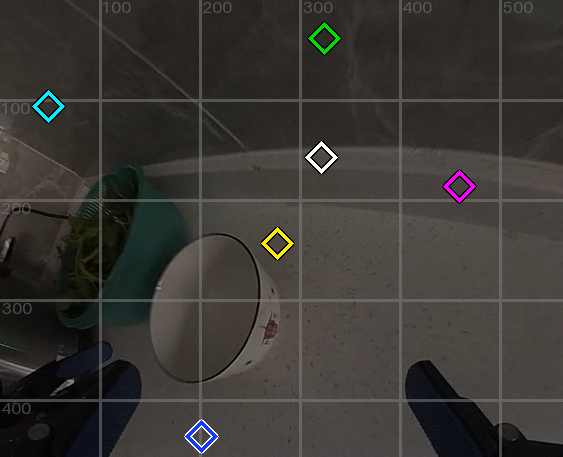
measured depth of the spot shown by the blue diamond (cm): 22.4
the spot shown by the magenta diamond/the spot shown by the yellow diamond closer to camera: spot shown by the magenta diamond
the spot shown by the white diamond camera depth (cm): 23.4
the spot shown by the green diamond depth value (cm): 13.8
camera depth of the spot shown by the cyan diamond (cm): 30.5
